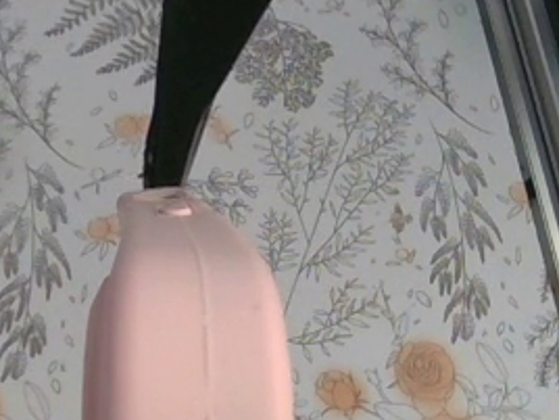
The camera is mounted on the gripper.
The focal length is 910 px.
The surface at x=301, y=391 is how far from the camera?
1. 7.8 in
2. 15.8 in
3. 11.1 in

2

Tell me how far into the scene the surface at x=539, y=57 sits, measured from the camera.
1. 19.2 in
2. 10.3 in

1

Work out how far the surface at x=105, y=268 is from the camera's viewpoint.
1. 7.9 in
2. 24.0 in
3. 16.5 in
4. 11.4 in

3

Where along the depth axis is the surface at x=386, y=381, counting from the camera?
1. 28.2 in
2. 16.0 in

2

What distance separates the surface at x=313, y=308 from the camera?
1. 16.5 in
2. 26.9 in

1

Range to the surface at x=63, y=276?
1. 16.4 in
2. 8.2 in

1

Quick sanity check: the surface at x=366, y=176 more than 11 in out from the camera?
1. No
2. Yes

2

